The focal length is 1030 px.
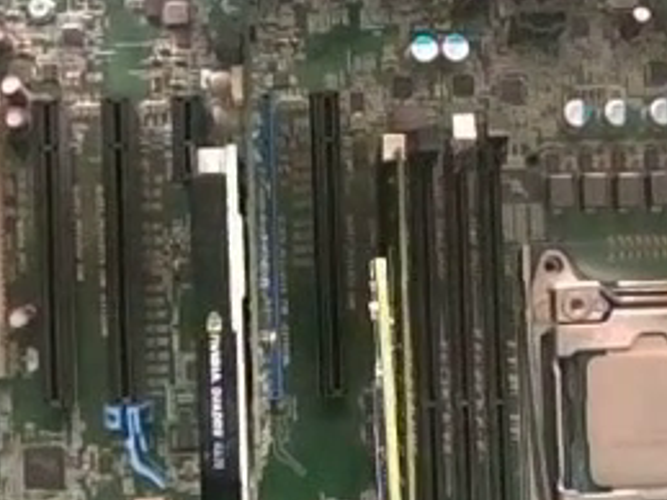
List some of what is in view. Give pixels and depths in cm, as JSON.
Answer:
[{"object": "processor socket", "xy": [655, 421], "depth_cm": 30.2}]

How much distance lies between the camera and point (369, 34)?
31.4 cm

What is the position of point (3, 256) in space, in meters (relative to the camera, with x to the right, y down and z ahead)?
(-0.097, 0.002, 0.302)

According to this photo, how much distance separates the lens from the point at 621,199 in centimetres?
30.6

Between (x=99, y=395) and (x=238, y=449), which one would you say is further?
(x=99, y=395)

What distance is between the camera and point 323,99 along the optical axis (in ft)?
0.993

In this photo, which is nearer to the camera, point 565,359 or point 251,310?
point 251,310

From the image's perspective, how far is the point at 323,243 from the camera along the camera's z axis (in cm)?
30.2

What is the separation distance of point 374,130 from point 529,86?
49 mm

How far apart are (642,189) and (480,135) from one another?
53mm

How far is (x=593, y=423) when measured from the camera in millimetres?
301

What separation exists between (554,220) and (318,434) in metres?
0.097

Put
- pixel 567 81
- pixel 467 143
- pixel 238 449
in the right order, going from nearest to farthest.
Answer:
1. pixel 238 449
2. pixel 467 143
3. pixel 567 81

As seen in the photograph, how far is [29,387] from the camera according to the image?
0.302 meters

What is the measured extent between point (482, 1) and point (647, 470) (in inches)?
5.88

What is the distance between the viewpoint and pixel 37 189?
0.299 metres

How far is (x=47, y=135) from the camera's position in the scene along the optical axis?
0.299 metres

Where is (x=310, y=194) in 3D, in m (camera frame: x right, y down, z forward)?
(-0.007, -0.016, 0.308)
